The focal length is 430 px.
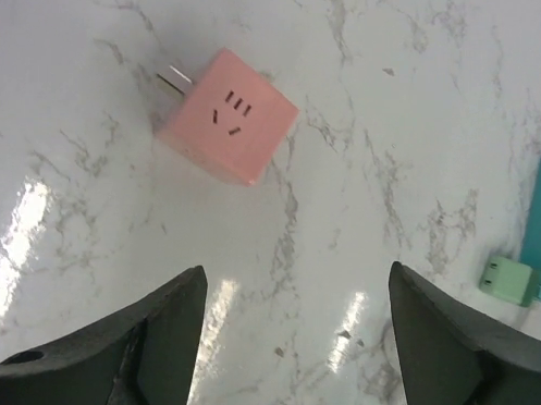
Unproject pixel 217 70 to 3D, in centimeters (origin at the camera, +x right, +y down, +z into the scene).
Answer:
(-2.9, -7.4, 24.5)

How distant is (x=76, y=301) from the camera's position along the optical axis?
0.926 feet

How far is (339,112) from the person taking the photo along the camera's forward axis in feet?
1.129

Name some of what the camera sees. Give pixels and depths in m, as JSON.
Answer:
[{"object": "pink cube adapter", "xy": [228, 117], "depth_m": 0.248}]

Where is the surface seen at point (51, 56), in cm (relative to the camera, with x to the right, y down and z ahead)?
(-13.0, -8.7, 26.7)

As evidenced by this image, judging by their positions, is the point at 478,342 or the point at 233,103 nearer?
the point at 478,342

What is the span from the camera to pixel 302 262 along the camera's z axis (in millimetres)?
342

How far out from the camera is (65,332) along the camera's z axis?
0.923 ft

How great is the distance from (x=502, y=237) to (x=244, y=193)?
28.8 centimetres

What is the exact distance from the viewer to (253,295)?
32.9cm

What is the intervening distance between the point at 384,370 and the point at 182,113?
296 millimetres

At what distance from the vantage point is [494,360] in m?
0.066

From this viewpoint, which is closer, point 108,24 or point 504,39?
point 108,24

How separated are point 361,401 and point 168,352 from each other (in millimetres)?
326

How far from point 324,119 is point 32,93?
199 millimetres

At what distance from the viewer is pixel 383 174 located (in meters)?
0.365

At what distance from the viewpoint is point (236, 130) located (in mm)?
251
